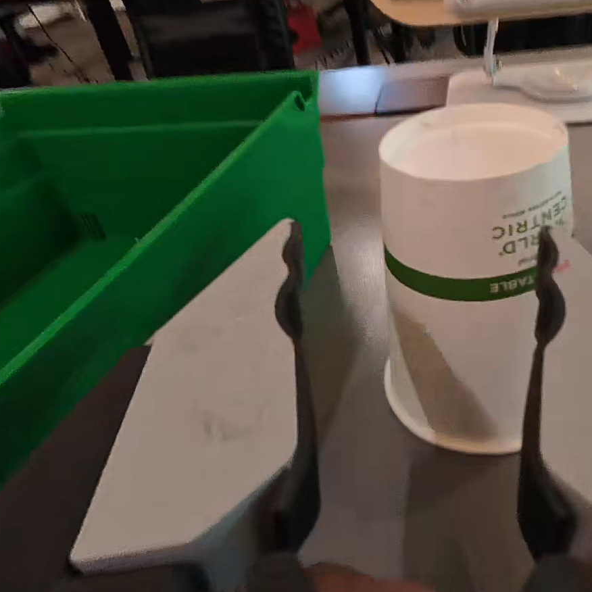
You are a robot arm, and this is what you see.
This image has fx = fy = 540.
Question: distance from camera to the spot at pixel column 416, row 409, in m? Answer in a sentence.
Answer: Its depth is about 0.212 metres.

Question: Depth of the spot at pixel column 557, row 376 from the viewer, in m? Tell me briefly.
Answer: 0.078 metres from the camera.

Question: Depth difference? the spot at pixel column 213, row 65 vs. the spot at pixel column 282, row 460. (Unit: m) Tell me briefly.
Answer: Roughly 2.107 metres.

Question: Checking: how far is the spot at pixel column 552, row 403 from my camera right now, in m? Tell me briefly.
Answer: Depth: 0.074 metres.

Question: So how far away from us is the spot at pixel column 92, row 463 in this picture, in m? Tell me briefly.
Answer: 0.081 metres.

Question: What's the distance between the spot at pixel column 552, row 403 and the spot at pixel column 282, row 460, in m? Tell me briefly.
Answer: approx 0.039 metres

